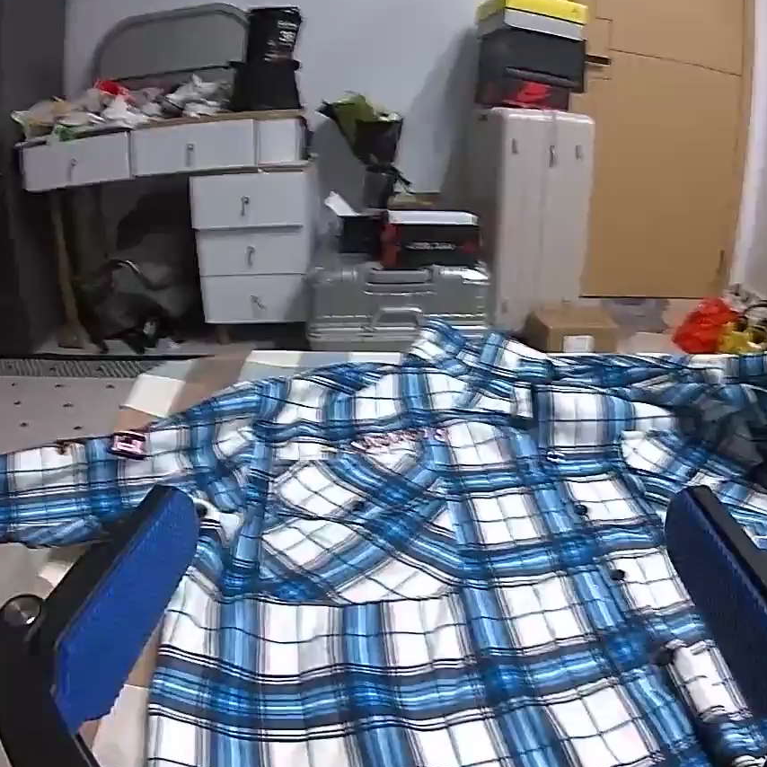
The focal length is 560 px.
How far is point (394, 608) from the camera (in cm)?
33.1
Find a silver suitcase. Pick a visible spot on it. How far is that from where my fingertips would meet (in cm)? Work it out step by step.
Where the fingertips would meet: at (425, 483), depth ≈ 13.1 cm
Silver suitcase: at (363, 307), depth ≈ 136.2 cm
Ahead = object depth - fingertip depth = 136.2 - 13.1 = 123.1 cm
Right of the fingertips ≈ -15.6 cm
Down from the fingertips ≈ -11.0 cm
Total distance = √(ahead² + right² + down²) = √(123.1² + (-15.6)² + (-11.0)²) = 124.6 cm
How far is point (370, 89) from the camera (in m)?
1.78
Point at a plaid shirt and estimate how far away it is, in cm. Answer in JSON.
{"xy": [437, 659], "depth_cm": 29.3}
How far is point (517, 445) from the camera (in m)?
0.50
